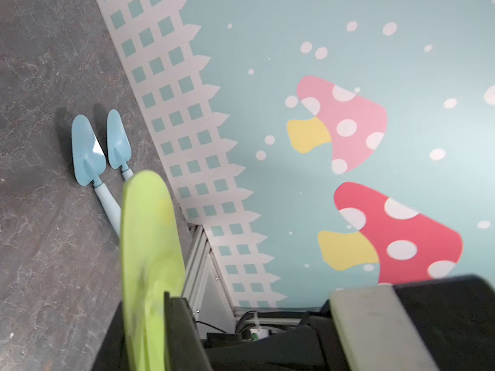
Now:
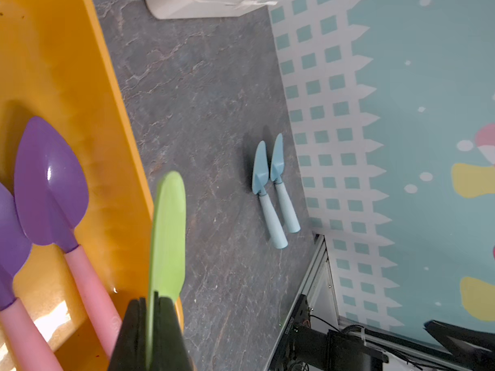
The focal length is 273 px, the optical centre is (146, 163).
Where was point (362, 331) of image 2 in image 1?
[256, 316]
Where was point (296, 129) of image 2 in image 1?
[151, 114]
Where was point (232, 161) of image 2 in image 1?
[35, 143]
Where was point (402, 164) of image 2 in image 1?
[248, 131]
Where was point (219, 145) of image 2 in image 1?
[0, 119]
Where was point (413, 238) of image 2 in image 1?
[274, 206]
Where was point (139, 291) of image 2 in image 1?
out of view
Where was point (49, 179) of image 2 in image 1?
out of view
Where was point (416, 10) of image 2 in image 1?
out of view
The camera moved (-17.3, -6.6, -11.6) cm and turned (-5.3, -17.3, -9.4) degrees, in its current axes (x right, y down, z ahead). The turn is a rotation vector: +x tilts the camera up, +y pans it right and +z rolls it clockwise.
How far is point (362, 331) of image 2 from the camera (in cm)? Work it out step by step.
Match in image 1: (256, 316)
Lens distortion: small, but non-square pixels can throw off triangulation
Depth ~ 78.6 cm
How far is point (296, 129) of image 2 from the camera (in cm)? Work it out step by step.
Match in image 1: (151, 114)
Lens distortion: small
Without the rotation = (151, 114) rotated by (5.3, 17.3, 9.4) degrees = (248, 92)
Shift in x = 248 - 296 = -48 px
Pixels from centre = 248 - 146 = 102 px
Depth = (focal length * move right - pixels from centre * move ahead) / shift = (273 * (-17.3) - 102 * (-11.6)) / (-48) = (-4722.9 - (-1183.2)) / (-48) = -3539.7 / (-48) = 73.7 cm
